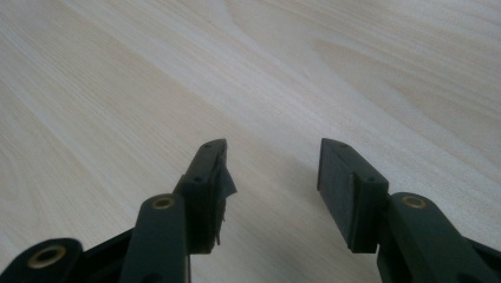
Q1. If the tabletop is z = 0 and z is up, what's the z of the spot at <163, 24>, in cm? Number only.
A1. 0.0

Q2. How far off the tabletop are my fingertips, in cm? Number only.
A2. 2.6

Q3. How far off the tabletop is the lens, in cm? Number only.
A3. 13.6

